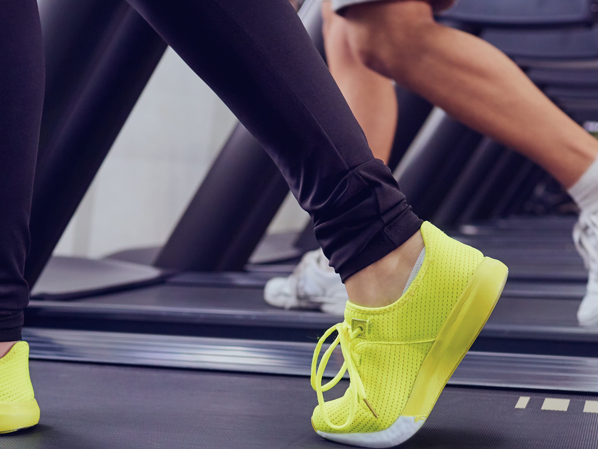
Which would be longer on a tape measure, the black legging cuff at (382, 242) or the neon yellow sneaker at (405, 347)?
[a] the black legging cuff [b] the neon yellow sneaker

[b]

